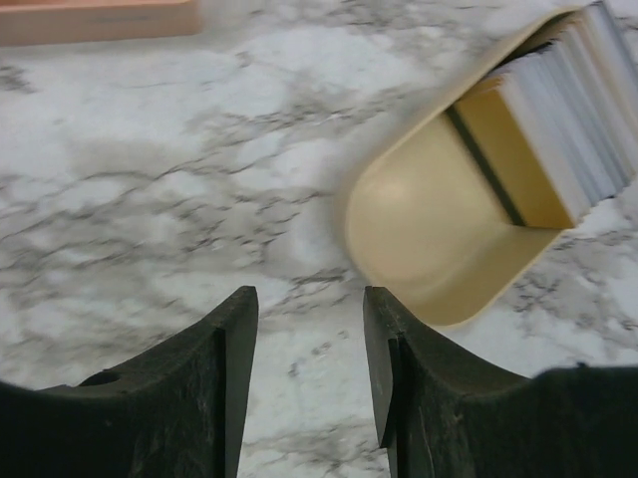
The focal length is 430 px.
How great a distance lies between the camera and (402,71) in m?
0.248

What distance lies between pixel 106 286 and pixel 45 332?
3.8 cm

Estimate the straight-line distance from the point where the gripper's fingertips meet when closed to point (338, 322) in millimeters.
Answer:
115

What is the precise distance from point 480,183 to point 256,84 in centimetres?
14.3

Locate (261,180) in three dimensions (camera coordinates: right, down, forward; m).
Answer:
(-0.031, -0.032, 0.239)

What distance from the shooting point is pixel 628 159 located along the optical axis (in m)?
0.219

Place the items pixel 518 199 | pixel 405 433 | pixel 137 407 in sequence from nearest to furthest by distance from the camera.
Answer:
pixel 137 407, pixel 405 433, pixel 518 199

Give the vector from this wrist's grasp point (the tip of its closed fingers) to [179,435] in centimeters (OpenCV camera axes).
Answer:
(-2.1, 1.3, -7.7)

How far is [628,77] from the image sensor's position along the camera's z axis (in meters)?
0.212

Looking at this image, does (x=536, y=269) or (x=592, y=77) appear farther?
(x=536, y=269)

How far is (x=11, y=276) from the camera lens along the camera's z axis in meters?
0.220

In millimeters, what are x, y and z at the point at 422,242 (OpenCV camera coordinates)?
(62, 2, 260)

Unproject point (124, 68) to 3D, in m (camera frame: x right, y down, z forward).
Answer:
(-0.098, -0.086, 0.218)

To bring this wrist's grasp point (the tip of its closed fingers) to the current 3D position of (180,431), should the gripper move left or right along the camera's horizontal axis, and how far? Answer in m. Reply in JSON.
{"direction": "left", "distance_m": 0.021}

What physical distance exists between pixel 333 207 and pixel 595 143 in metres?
0.140

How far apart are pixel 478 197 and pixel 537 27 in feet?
0.314

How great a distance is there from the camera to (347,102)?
243 millimetres

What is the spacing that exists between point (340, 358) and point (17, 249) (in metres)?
0.183

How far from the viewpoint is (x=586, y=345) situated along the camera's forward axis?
0.301 meters

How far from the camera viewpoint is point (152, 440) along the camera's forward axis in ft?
0.201

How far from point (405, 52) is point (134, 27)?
0.468ft

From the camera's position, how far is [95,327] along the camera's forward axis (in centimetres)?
23.1

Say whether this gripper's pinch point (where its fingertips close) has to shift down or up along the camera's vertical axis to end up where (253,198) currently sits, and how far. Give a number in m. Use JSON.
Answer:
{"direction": "up", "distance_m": 0.042}

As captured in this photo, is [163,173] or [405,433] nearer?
[405,433]

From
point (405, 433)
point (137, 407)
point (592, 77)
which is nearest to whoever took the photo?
point (137, 407)

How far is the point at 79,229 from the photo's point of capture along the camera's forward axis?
224 mm
